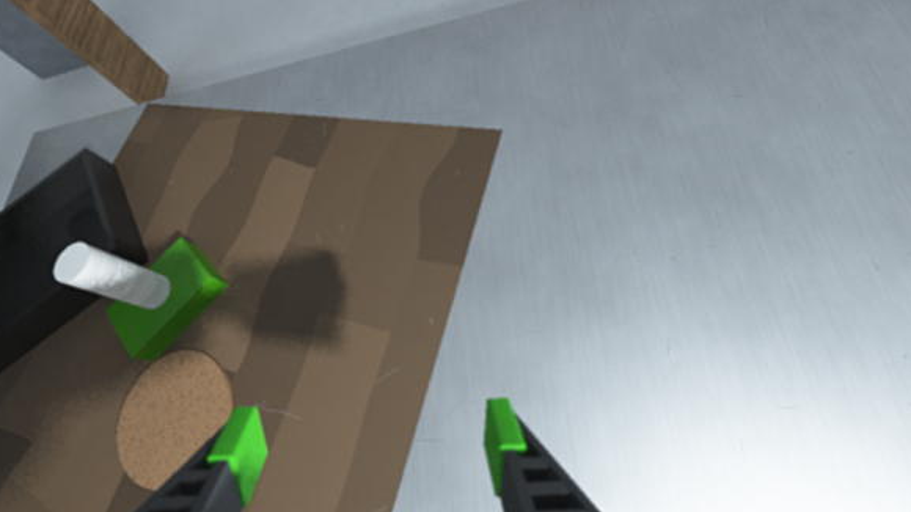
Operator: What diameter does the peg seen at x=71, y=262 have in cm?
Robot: 2.5
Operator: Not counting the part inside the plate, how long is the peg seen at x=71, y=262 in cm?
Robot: 6.0
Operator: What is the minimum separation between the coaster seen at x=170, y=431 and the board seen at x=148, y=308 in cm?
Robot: 0.4
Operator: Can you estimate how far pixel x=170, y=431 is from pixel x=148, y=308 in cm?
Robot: 8.7
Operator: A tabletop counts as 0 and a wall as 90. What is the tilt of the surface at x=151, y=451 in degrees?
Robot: 0
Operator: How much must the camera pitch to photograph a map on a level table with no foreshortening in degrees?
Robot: 25
